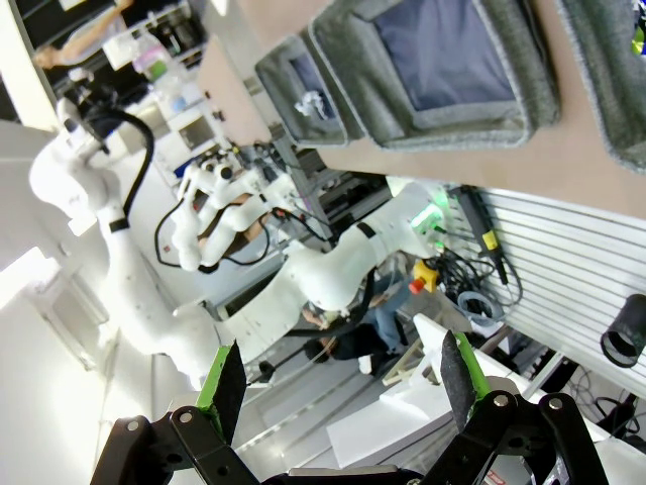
depth reading for the surface at (286, 43) (centimeters) ... 63
camera depth of the surface at (251, 122) (centimeters) ... 186
the surface at (41, 401) compared to the surface at (398, 417), nearer ... surface at (398, 417)
Distance (the surface at (398, 417), the surface at (286, 43)) (centimeters) ... 102
depth at the surface at (587, 327) (centimeters) ... 61
distance from the surface at (251, 122) to the surface at (41, 401) (centimeters) ... 201
the surface at (487, 161) camera range (centimeters) ... 46
